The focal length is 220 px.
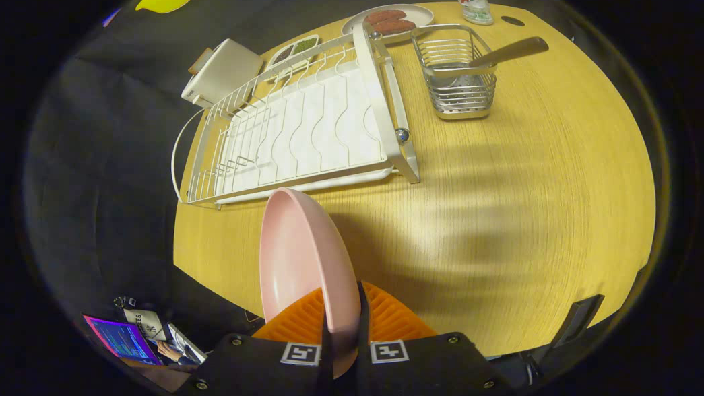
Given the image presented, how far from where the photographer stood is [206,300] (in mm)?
720

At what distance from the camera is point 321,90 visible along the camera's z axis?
14.12 inches

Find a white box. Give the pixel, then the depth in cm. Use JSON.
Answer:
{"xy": [221, 72], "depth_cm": 37.8}

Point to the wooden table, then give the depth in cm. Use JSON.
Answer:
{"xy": [514, 217], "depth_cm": 17.9}

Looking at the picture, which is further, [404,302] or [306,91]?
[306,91]

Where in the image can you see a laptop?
[123,338]

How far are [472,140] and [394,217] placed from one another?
0.14 metres

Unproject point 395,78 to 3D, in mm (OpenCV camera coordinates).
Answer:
(63, -197, 269)

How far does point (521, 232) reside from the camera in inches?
6.73

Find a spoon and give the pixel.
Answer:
(504, 53)

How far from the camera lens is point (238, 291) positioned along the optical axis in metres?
0.34

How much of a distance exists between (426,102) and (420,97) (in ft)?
0.05

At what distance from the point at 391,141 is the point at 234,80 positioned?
19.73 inches

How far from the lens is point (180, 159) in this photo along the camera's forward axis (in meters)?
0.74

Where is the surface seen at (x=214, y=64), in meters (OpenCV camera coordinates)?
(-0.328, -0.370, 0.357)

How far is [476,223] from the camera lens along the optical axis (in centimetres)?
19.8

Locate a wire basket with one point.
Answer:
[457, 75]

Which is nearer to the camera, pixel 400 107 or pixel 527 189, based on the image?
pixel 527 189

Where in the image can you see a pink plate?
[302,260]

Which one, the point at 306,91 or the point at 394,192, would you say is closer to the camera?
the point at 394,192

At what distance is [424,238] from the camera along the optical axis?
0.22 metres

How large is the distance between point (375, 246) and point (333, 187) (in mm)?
106

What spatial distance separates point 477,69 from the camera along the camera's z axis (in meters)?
0.14
